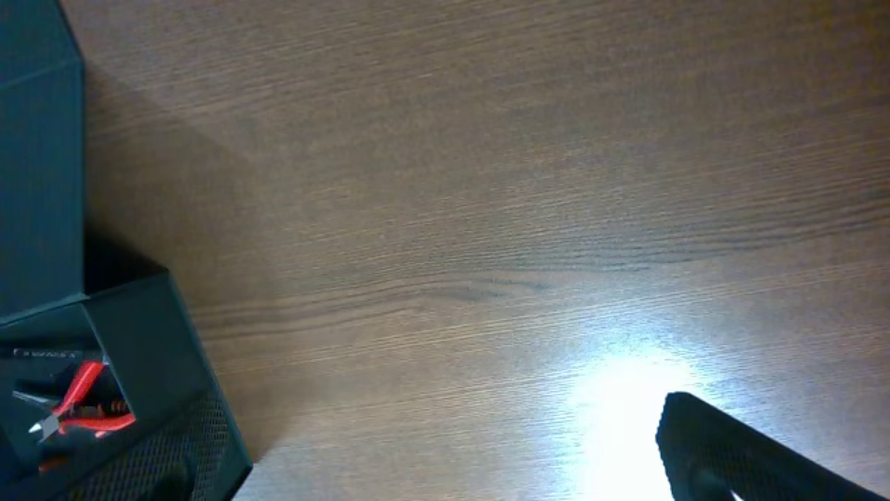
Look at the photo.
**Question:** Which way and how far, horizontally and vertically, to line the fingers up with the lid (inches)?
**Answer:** 11.8 inches left, then 2.2 inches up

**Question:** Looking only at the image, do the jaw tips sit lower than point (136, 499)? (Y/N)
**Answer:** N

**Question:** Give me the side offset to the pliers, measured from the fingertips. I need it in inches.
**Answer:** 11.2 inches left

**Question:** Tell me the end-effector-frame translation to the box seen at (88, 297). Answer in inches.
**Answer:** 8.7 inches left, then 2.8 inches down, then 6.6 inches forward

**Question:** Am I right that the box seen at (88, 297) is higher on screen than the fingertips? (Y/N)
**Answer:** Y

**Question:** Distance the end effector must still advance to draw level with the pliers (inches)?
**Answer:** approx. 8.3 inches

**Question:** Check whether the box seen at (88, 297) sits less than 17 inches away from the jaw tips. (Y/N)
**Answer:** Y

